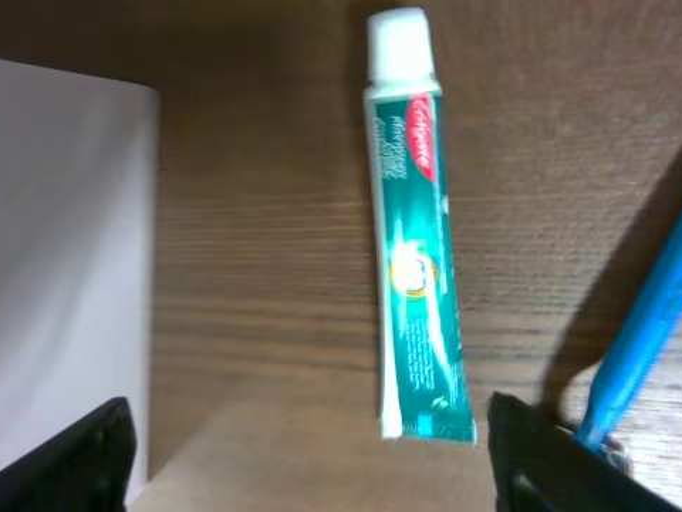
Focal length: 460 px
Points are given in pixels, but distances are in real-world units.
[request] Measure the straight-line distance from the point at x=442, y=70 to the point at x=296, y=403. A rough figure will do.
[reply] 141 mm
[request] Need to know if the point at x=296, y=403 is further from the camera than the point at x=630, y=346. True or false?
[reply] True
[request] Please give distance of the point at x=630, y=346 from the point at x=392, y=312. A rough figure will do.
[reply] 73 mm
